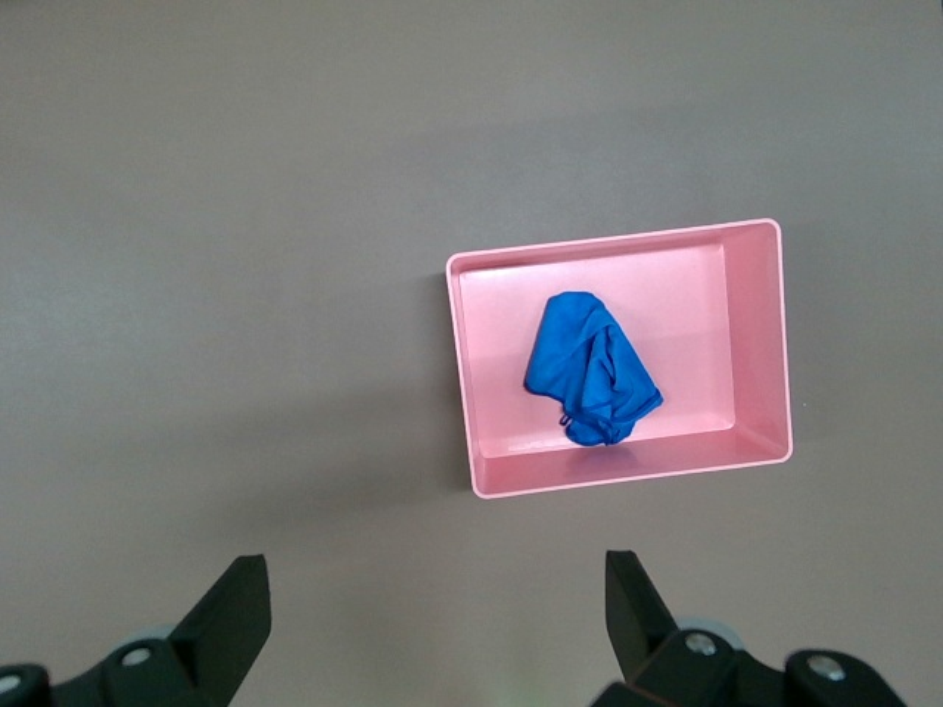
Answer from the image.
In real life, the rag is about 15.3 cm long.
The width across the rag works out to 10.3 cm.
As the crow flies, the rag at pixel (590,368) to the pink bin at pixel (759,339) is 17.7 cm.
